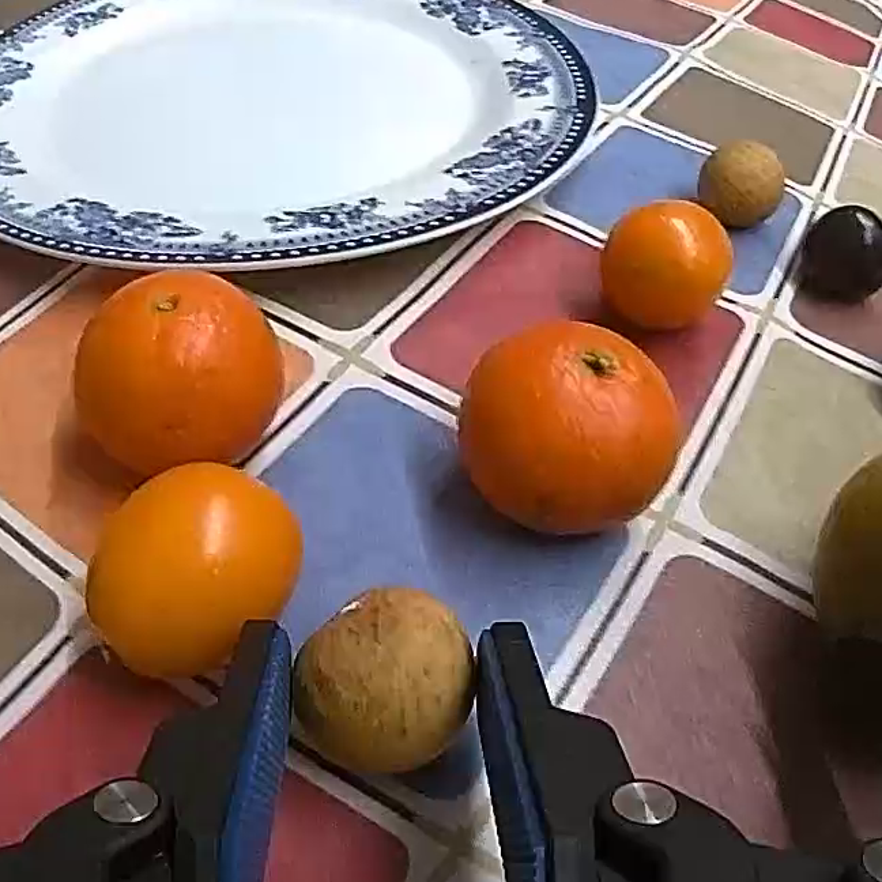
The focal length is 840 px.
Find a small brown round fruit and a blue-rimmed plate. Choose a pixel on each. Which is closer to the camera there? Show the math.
Small brown round fruit: at (380, 679), depth ~ 11.1 cm
Blue-rimmed plate: at (252, 109), depth ~ 24.9 cm
Comparison: 11.1 < 24.9
Closer: small brown round fruit
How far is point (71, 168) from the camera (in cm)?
22.2
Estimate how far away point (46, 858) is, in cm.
6.8
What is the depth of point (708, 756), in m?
0.13
